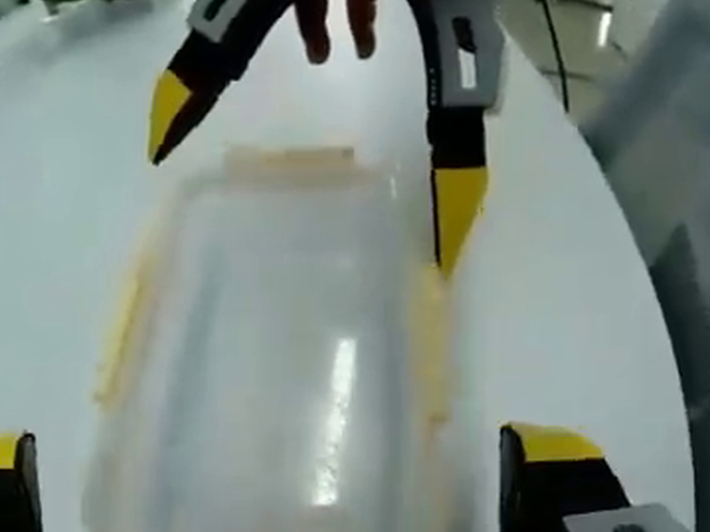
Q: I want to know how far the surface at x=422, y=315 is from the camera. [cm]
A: 22.6 centimetres.
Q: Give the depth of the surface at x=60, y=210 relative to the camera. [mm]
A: Looks like 266 millimetres.
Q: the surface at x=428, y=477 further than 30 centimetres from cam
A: nope
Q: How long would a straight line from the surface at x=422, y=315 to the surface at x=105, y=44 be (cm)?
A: Best guess: 56.0 centimetres.
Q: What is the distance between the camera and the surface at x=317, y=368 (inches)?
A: Depth: 8.2 inches.
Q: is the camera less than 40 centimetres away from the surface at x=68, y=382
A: yep
